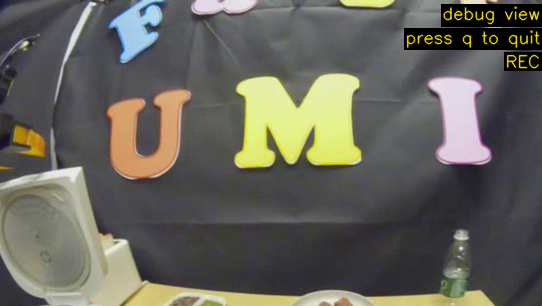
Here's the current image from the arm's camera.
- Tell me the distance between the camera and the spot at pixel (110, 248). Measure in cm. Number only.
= 65.0
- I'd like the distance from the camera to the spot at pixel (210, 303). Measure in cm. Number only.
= 61.1
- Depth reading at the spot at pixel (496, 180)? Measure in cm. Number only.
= 64.9
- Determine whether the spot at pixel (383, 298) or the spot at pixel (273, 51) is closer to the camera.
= spot at pixel (383, 298)
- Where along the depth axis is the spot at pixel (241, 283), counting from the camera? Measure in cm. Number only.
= 76.9
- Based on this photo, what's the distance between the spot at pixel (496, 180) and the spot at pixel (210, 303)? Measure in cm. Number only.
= 89.3
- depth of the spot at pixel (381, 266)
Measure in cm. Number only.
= 69.6
